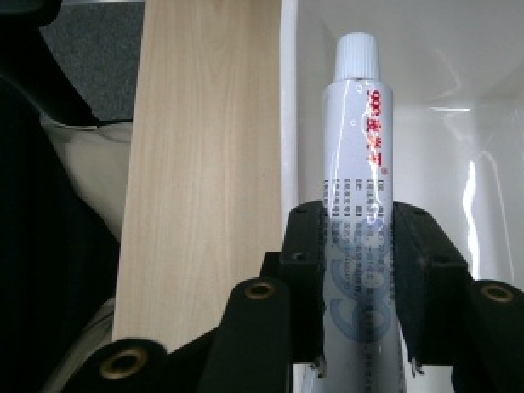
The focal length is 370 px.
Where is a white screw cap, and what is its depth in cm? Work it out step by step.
Location: (356, 58)
Edge pixels: (336, 56), (376, 56)
Span in the image = 376 - 336 = 40 px
Real span ~ 1.3 cm
Depth = focal length * real span / span in the image = 370 * 1.3 / 40 = 12.0 cm
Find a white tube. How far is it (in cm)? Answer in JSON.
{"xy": [363, 380], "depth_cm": 8.7}
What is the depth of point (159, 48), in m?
0.324
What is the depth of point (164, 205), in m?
0.289
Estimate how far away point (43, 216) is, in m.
0.338
